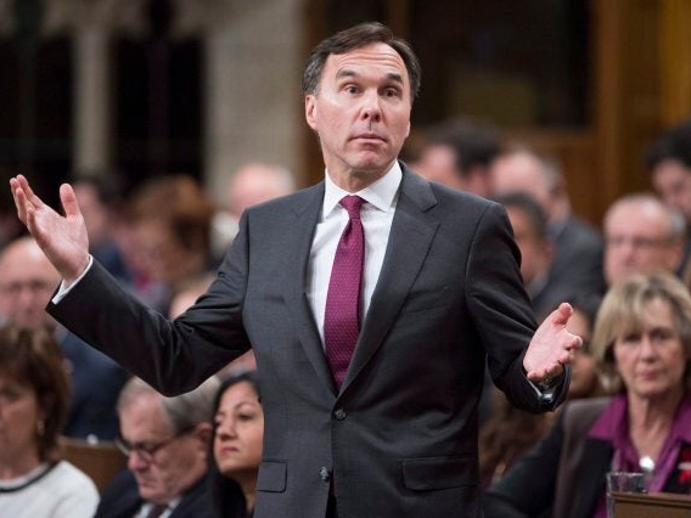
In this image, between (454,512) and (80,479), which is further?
(80,479)

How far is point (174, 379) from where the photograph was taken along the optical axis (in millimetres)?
6279

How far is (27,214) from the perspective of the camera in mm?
6018

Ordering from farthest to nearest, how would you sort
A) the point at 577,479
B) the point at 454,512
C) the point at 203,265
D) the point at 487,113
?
1. the point at 487,113
2. the point at 203,265
3. the point at 577,479
4. the point at 454,512

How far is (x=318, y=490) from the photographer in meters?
6.03

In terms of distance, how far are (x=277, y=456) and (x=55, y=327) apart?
5.41 metres

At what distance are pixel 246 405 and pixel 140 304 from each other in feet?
6.78

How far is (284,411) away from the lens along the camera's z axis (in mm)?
6163

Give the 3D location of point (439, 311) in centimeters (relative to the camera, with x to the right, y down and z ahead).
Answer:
(18, 10, 602)

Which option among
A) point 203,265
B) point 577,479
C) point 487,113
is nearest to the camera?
point 577,479

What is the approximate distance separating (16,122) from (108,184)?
265 centimetres

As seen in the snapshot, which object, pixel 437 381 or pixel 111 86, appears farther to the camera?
pixel 111 86

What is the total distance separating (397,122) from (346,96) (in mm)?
123

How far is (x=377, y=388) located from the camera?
597 centimetres

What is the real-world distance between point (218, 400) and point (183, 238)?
5.47 m

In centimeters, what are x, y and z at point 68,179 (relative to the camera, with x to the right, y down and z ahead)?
(-175, -50, 1943)

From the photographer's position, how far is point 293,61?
18.8 metres

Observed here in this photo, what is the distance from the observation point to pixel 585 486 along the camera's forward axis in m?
8.09

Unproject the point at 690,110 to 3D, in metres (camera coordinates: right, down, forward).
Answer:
(1.92, -0.83, 17.09)

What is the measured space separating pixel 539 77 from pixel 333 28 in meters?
1.29

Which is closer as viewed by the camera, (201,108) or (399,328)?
(399,328)

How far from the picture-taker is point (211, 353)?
641 centimetres

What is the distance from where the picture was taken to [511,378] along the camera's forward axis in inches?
236
